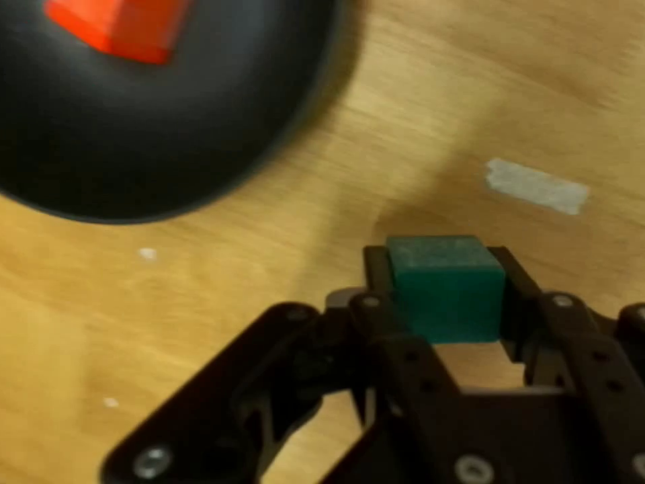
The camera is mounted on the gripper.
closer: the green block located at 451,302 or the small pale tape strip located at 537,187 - the green block
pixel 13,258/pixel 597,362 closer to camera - pixel 597,362
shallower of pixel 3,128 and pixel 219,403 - pixel 219,403
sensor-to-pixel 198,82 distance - 8.3 inches
